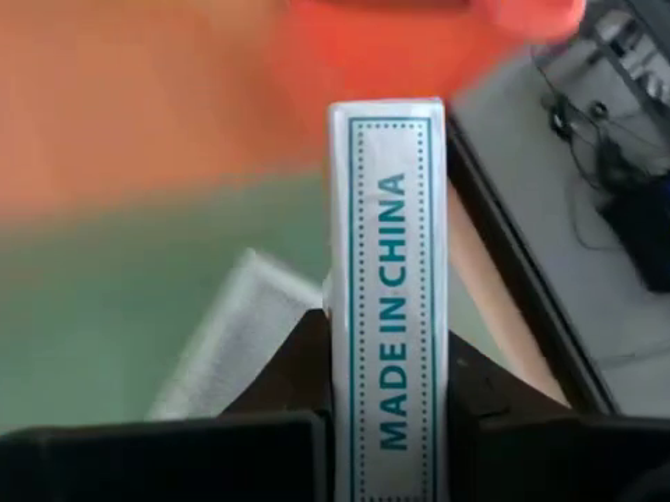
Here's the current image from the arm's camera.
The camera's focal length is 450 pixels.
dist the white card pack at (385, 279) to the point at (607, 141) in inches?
around 109.9 inches

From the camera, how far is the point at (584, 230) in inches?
around 81.2 inches

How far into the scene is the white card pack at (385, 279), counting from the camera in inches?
around 2.6 inches

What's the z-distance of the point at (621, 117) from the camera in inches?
around 93.4 inches

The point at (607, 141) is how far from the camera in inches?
around 94.3 inches

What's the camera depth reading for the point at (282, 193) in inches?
around 10.2 inches

